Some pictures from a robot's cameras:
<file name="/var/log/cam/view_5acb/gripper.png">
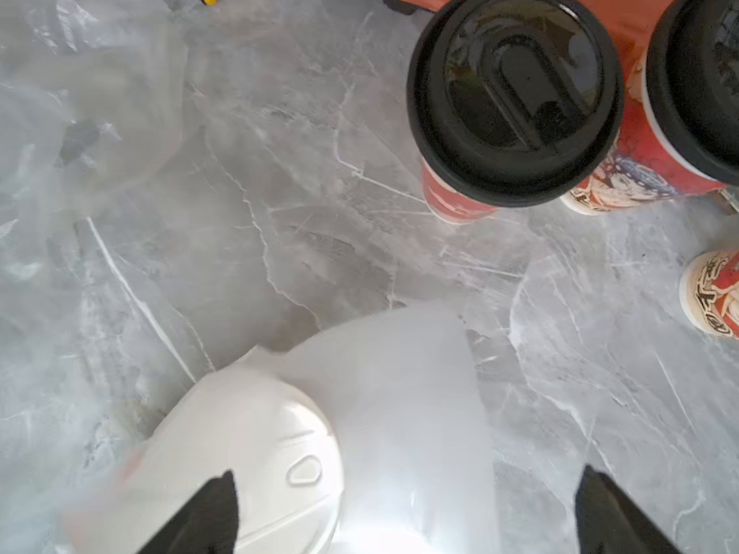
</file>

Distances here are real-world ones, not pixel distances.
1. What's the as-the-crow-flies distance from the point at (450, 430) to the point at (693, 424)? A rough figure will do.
around 19 cm
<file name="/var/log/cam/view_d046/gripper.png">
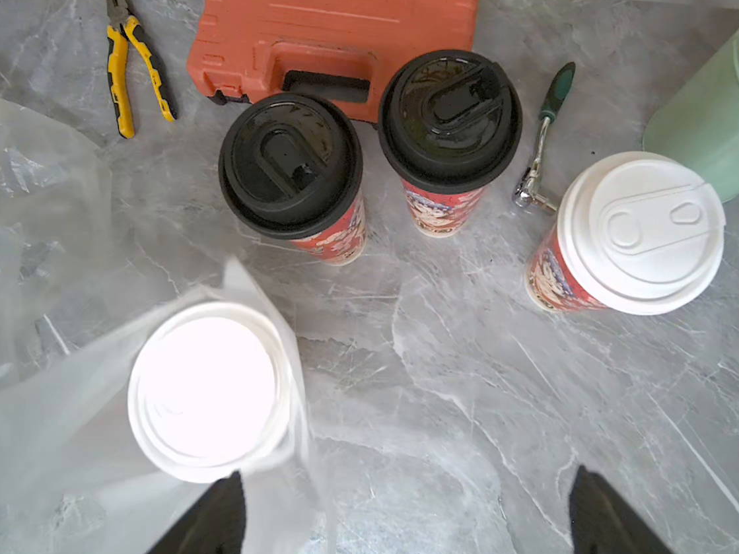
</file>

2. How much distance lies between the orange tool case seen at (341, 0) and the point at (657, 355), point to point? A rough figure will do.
around 43 cm
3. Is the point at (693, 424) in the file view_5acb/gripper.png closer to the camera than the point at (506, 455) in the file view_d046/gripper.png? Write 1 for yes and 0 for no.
1
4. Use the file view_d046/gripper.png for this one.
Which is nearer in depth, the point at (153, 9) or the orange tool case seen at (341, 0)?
the orange tool case seen at (341, 0)
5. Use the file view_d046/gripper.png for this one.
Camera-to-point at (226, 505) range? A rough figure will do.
around 10 cm
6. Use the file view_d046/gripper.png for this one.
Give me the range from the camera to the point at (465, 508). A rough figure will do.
around 39 cm
